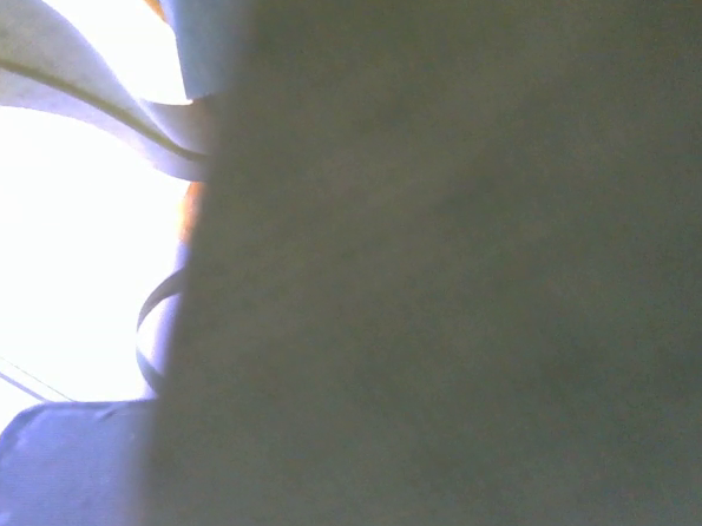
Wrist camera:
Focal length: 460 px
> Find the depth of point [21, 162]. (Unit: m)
Point [21, 162] sits about 0.65 metres away.
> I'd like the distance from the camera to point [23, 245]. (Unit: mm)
Close to 669 millimetres.
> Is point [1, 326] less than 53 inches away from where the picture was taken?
yes
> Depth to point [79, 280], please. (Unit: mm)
I'd estimate 714 millimetres.
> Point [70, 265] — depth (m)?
About 0.70 metres.
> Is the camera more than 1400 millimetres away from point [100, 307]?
no
